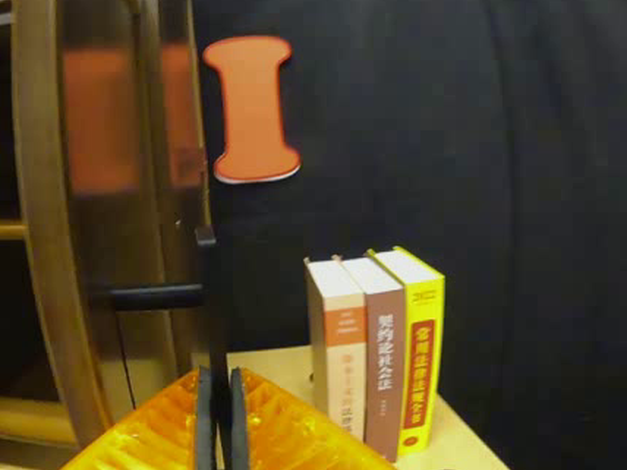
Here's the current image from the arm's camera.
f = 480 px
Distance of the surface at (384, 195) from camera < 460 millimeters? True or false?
false

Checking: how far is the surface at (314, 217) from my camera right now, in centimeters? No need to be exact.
It's roughly 97 centimeters from the lens.

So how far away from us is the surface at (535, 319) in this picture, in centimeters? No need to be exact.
About 96 centimeters.

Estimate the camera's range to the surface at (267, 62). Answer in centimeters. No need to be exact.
About 89 centimeters from the camera.

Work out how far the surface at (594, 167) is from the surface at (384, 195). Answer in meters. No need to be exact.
Around 0.44 meters, point to point.

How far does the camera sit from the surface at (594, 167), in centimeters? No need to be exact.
79 centimeters.

